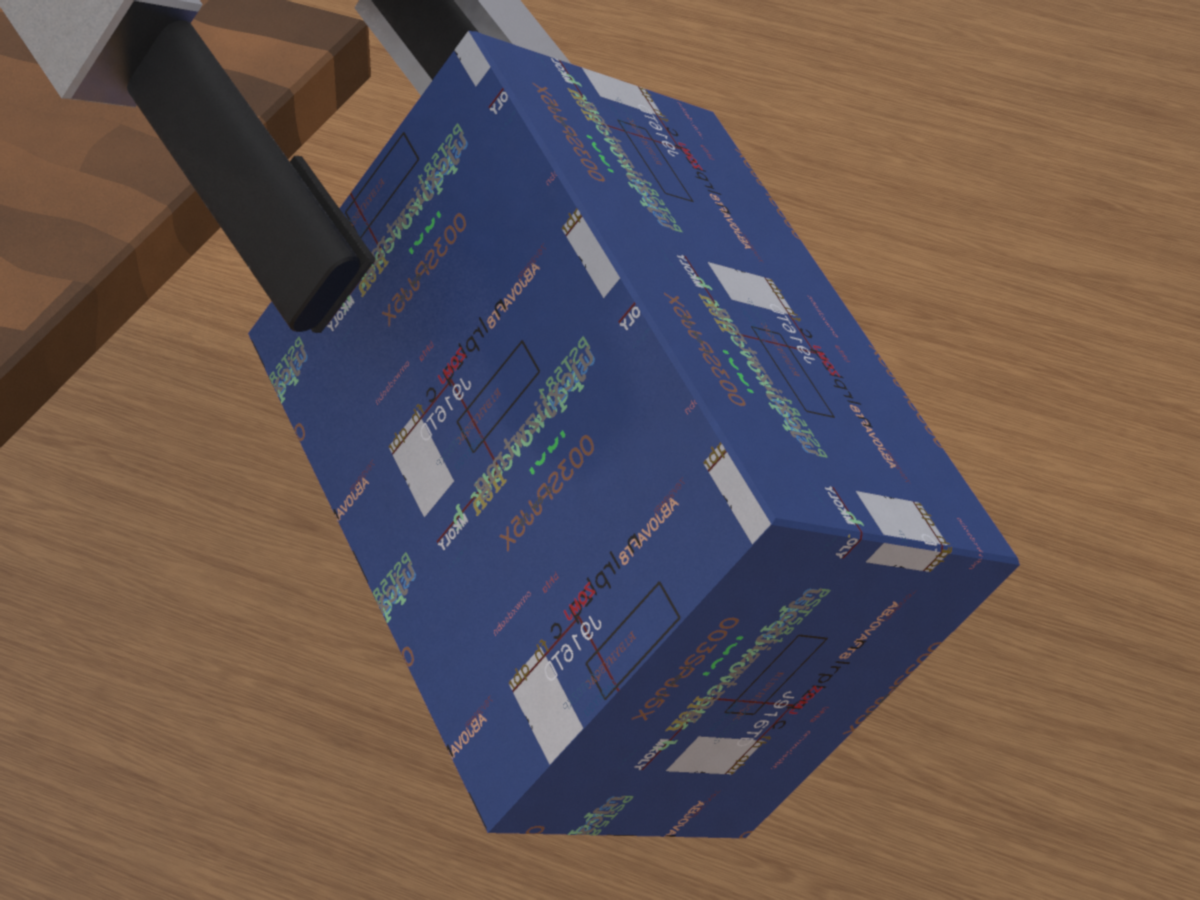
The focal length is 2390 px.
The 3D distance between pixel (698, 817) and pixel (818, 345) comes to 3.4 inches.
The box at (620, 459) appears at a camera distance of 15.3 inches.
Pixel (698, 817) is at a depth of 16.9 inches.
Pixel (375, 145) sits 79.1 inches from the camera.
The Euclidean distance from the box at (620, 459) to pixel (375, 145) measures 65.0 inches.
Of pixel (727, 434) and pixel (949, 832), the camera is farther from pixel (949, 832).
The distance between the camera and pixel (818, 345) comes out to 16.6 inches.
